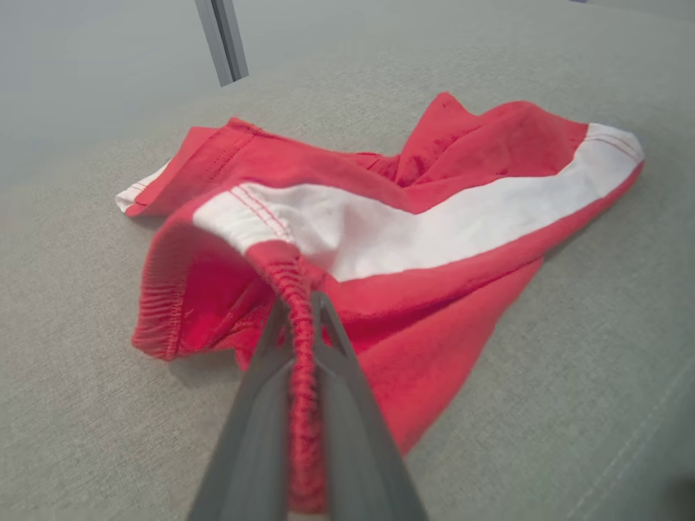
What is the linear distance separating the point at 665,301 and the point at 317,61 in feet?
1.253

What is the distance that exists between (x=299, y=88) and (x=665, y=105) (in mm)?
308

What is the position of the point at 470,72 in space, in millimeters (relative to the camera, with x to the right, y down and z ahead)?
(112, -173, 345)

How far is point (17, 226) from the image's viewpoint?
0.243 metres

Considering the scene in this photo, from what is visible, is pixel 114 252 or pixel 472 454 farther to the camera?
pixel 114 252

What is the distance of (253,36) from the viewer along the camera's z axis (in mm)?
668

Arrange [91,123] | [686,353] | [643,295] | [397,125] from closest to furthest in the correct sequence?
1. [686,353]
2. [643,295]
3. [397,125]
4. [91,123]

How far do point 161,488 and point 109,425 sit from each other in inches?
1.55

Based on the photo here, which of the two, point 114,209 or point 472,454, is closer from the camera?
point 472,454

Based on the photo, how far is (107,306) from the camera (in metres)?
0.185

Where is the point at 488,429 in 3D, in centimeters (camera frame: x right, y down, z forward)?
(5.9, 7.1, 15.3)

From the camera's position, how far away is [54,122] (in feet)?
1.662

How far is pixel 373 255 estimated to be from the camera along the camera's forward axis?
15.9 cm

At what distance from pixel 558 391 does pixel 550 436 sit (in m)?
0.021

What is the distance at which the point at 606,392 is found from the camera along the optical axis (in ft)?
0.525

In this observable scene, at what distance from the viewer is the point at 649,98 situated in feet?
1.010

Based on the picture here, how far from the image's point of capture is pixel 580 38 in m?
0.395

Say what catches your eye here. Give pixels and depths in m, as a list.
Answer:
- shorts [425,218]: 0.187 m
